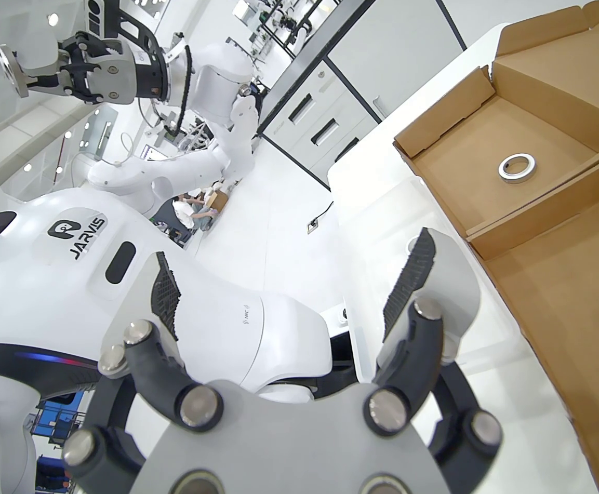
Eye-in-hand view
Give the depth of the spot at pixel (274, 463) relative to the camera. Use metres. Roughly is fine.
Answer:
about 0.05 metres
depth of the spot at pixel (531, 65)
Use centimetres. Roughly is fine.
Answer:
about 39 centimetres
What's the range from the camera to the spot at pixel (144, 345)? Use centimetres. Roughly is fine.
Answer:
about 7 centimetres
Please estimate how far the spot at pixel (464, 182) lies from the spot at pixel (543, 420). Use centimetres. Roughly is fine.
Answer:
about 37 centimetres
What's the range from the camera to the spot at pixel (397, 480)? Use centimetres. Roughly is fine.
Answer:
about 5 centimetres
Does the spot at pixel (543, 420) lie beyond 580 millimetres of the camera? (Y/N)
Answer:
N
